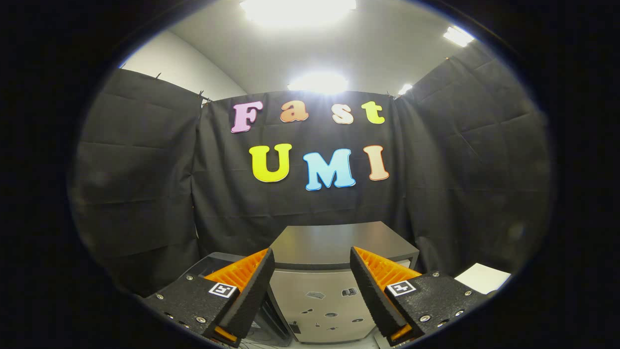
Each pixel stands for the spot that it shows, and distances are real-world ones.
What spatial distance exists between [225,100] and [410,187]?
1.767 metres

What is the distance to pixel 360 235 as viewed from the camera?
45.1cm

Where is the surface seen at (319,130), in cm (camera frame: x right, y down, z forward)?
(7.1, -38.5, 121.3)

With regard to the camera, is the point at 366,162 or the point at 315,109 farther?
the point at 315,109

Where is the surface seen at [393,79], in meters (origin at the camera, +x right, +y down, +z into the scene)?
(1.550, -2.100, 2.278)

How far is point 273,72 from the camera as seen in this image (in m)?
2.171

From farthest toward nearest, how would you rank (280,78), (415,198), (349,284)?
(280,78)
(415,198)
(349,284)

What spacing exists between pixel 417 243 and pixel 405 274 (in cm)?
111.8

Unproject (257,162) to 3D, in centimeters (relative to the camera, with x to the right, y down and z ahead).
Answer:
(-39.1, -10.7, 117.7)

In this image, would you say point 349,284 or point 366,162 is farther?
point 366,162

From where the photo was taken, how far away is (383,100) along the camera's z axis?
1.254 metres

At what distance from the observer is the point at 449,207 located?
694 millimetres

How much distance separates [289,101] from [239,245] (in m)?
1.385

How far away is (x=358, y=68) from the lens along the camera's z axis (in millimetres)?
2116

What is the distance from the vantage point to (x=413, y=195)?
975mm

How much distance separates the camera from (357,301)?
300 mm

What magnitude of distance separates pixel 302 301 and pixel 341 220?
2.661ft

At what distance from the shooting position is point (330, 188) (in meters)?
1.137

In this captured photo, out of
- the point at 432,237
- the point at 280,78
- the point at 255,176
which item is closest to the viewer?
the point at 432,237

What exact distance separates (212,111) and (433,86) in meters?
1.810

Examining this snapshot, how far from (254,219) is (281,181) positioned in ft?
1.252

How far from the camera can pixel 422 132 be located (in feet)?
3.038

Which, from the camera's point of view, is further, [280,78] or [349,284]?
[280,78]
